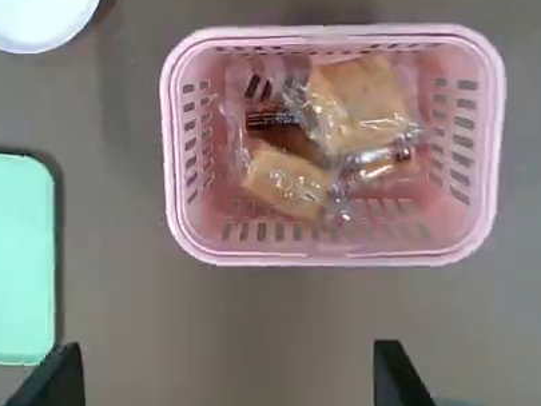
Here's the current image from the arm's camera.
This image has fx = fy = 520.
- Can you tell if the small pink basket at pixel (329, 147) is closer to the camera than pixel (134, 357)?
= Yes
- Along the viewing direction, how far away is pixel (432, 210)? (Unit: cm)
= 51.4
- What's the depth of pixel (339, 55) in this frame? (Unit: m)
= 0.468
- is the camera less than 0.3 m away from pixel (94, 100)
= No
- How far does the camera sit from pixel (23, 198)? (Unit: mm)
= 601
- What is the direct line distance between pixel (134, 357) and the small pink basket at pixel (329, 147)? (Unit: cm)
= 38.6
